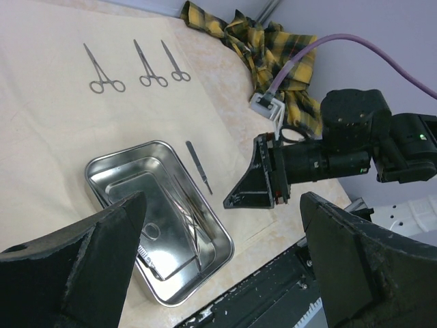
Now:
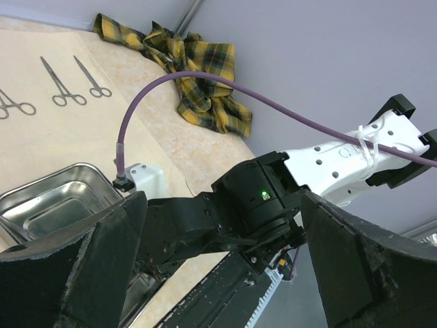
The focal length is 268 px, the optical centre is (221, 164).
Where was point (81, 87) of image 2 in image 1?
[164, 70]
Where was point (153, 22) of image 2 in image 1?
[236, 10]
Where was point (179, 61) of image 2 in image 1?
[258, 51]
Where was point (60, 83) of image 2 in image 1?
[147, 64]
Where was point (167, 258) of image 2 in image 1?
moved
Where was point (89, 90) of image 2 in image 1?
[171, 73]
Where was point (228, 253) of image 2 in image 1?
[284, 250]
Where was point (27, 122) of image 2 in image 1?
[117, 98]
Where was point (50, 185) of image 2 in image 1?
[130, 157]
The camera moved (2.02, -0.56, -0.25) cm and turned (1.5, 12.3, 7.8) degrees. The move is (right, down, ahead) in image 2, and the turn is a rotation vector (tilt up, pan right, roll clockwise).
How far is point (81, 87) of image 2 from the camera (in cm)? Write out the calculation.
Match in image 1: (164, 70)
Lens distortion: small
Without the rotation = (164, 70) rotated by (-1.5, -12.3, -7.8) degrees = (88, 84)
Parallax in x = 88 - 81 = 7 px, too small to triangulate
Depth: about 59.6 cm
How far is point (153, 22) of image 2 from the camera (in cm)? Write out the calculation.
Match in image 1: (236, 10)
Lens distortion: small
Without the rotation = (236, 10) rotated by (-1.5, -12.3, -7.8) degrees = (158, 20)
Parallax in x = 158 - 153 = 5 px, too small to triangulate
Depth: about 89.0 cm
